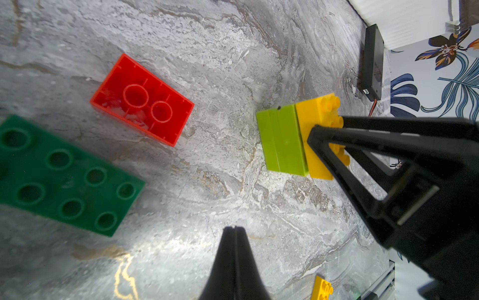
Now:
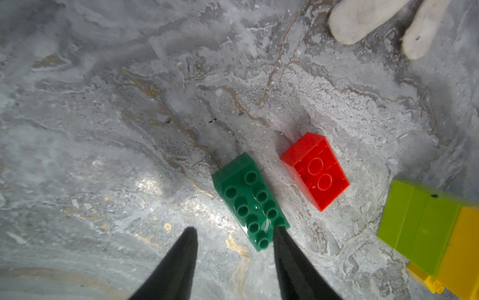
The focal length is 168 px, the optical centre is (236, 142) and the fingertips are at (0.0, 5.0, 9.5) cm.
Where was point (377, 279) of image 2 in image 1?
[289, 191]
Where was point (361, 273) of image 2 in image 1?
[273, 193]
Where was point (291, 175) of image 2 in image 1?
[129, 127]
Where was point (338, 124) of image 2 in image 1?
[168, 52]
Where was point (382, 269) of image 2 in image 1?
[288, 181]
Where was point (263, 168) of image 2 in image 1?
[82, 132]
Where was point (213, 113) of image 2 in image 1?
out of view
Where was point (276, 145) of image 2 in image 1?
[86, 96]
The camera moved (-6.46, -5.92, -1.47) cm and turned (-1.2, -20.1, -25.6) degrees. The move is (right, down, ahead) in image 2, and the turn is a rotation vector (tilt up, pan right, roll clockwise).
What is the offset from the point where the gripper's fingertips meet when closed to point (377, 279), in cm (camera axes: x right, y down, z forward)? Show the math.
Match in image 1: (289, 191)
Lens distortion: small, but non-square pixels can throw off triangulation
Depth ≈ 20.2 cm
Right of the camera ≈ 17.1 cm
Down from the camera ≈ 15.4 cm
From the fingertips = (right, down, depth) − fingertips = (17.1, 15.4, 20.2) − (0.0, 5.0, 9.5) = (17.1, 10.4, 10.7) cm
If I closed now, would that point be between the fingertips? no
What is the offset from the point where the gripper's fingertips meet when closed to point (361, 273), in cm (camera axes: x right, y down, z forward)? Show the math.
Match in image 1: (273, 193)
Lens distortion: small
With the camera's turn undone = (273, 193) rotated by (1.2, 20.1, 25.6) degrees = (310, 222)
Disparity in x = 310 − 361 = -51 px
Pixels from centre = 310 − 236 = 74 px
Depth = (focal length × move right − pixels from centre × move ahead) ÷ disparity = (168 × (-6.46) − 74 × (-1.47)) ÷ (-51) = (-1085.28 − (-108.78)) ÷ (-51) = -976.5 ÷ (-51) = 19.1 cm
Right of the camera ≈ 14.4 cm
Down from the camera ≈ 13.9 cm
From the fingertips = (right, down, depth) − fingertips = (14.4, 13.9, 19.1) − (0.0, 5.0, 9.5) = (14.4, 8.9, 9.6) cm
If I closed now, would that point be between the fingertips? no
